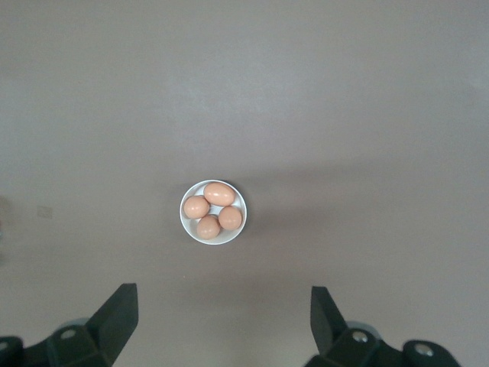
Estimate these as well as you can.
Along the approach direction, how far is the egg at pixel x=218, y=193 past the fingertips? Round it.
36cm
Check whether the white bowl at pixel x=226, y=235 sits less than 20cm away from the jaw tips. Yes or no?
no
What lateral correction lines the TCP up with the egg at pixel x=218, y=193? Round it.
left by 4cm
